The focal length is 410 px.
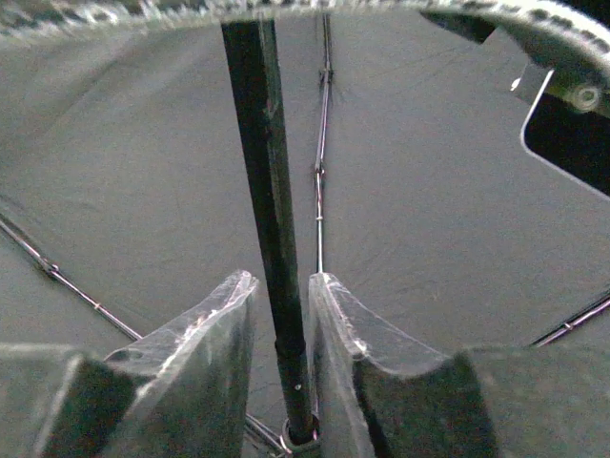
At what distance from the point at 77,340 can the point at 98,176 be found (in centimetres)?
20.5

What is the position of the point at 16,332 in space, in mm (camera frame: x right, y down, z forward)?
(-345, 124, 474)

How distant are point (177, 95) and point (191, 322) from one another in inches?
20.13

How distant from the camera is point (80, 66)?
0.514 m

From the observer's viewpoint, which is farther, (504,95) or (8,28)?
(504,95)

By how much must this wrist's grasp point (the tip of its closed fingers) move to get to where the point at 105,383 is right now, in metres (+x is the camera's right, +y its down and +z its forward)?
(-0.011, -0.003, -0.111)

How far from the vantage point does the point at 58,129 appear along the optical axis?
50.4cm

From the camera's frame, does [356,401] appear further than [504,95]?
No

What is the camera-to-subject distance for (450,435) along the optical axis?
40 mm

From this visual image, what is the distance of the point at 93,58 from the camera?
0.517m

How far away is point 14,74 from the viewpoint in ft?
1.584

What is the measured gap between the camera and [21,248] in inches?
19.05

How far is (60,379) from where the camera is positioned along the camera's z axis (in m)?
0.031

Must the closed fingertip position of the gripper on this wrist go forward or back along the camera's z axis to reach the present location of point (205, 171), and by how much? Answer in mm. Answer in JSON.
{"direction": "forward", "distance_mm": 384}

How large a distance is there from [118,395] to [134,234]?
20.22 inches

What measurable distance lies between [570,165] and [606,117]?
0.055ft

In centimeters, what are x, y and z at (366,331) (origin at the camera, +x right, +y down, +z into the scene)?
(1.3, 2.2, 8.9)

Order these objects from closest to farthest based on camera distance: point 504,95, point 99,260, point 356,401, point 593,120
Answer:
point 356,401 → point 593,120 → point 504,95 → point 99,260

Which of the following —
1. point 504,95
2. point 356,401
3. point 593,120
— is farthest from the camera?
point 504,95

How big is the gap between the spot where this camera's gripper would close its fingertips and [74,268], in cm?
44.6

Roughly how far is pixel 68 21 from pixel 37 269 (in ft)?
1.761

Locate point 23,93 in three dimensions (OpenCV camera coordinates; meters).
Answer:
(-0.348, -0.167, 0.489)

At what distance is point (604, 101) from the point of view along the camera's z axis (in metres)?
0.116

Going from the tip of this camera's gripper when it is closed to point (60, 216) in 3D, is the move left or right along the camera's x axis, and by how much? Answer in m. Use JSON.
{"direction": "left", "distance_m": 0.297}

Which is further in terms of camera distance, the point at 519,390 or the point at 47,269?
the point at 47,269

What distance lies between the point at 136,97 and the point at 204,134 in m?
0.100

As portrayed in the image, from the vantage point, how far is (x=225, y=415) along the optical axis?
0.092 meters
